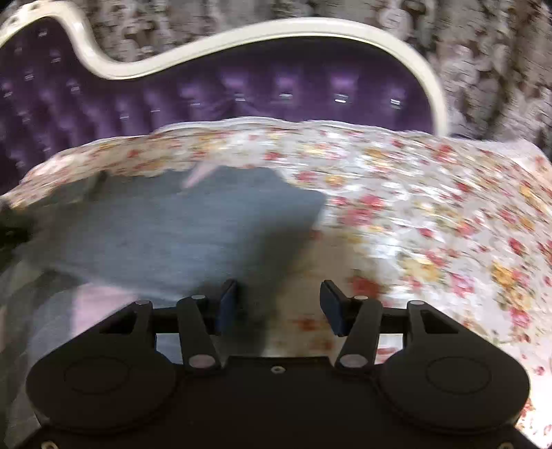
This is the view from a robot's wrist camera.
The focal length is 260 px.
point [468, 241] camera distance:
190 mm
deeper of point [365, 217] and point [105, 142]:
point [105, 142]
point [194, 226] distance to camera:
214 mm
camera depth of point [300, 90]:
401 mm
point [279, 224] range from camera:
207 mm
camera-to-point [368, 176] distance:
276 mm
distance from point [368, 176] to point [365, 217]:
75 mm
